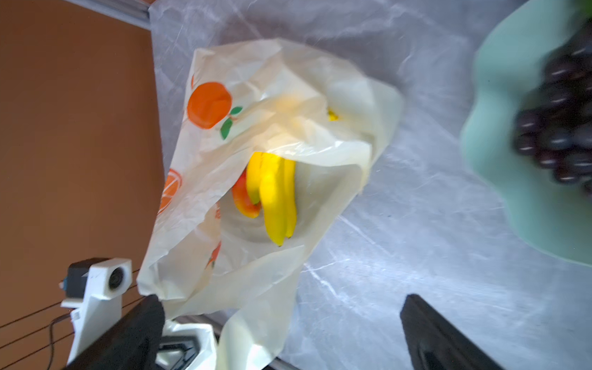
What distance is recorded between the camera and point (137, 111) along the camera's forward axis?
1.960 ft

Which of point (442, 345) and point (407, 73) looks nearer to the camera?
point (442, 345)

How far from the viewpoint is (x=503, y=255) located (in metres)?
0.25

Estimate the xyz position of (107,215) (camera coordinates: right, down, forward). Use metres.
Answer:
(-0.458, 0.067, 0.557)

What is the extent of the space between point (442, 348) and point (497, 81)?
0.21 m

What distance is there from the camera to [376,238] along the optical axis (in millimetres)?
321

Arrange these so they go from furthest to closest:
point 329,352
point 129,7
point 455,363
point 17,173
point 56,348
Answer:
point 129,7
point 56,348
point 17,173
point 329,352
point 455,363

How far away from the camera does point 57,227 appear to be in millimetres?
484

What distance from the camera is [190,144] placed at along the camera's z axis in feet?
0.88

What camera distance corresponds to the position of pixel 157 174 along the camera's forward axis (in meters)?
0.65

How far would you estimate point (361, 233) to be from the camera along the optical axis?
332 millimetres

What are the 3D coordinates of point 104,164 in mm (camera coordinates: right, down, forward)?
(-460, -45, 545)

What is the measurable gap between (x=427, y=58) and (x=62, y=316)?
0.79 meters

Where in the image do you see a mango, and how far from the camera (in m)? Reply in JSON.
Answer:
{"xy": [246, 201], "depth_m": 0.386}

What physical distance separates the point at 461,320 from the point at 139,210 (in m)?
0.69

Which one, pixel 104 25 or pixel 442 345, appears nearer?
pixel 442 345

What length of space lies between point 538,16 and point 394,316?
31.5 cm

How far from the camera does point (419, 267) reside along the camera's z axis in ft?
0.98
